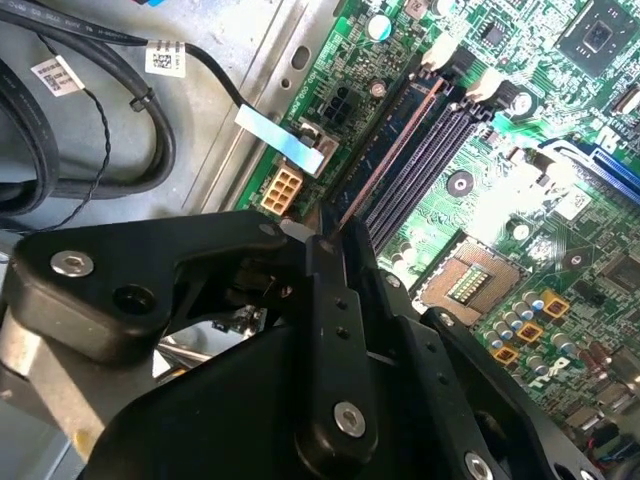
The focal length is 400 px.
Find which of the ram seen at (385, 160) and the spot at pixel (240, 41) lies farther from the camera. The spot at pixel (240, 41)
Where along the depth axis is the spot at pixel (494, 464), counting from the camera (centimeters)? 6.6 centimeters
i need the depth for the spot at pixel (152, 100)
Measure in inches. 6.2 inches
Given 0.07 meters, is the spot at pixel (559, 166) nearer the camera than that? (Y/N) N
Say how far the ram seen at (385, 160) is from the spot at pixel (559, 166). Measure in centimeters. 8.8 centimeters
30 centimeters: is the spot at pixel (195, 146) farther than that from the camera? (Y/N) N
